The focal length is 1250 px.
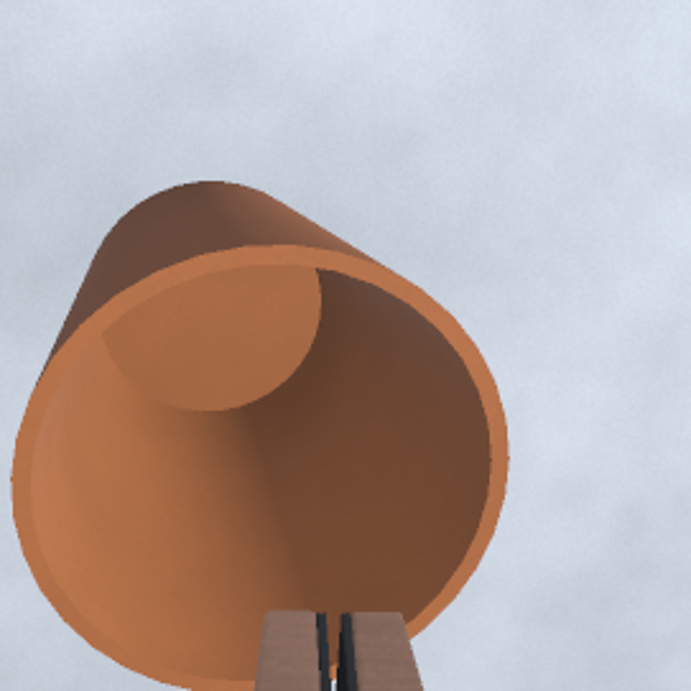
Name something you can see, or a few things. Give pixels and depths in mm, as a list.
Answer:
- cup (251, 442): 278 mm

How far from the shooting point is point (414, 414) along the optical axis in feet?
0.779

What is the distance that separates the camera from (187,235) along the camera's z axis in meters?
0.205

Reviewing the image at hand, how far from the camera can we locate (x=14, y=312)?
0.910 ft

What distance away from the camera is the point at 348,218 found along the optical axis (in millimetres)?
285

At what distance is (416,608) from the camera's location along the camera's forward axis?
8.49 inches

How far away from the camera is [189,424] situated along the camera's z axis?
0.931ft

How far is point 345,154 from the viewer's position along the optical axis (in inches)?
11.03

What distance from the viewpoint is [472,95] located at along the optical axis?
28.1 cm
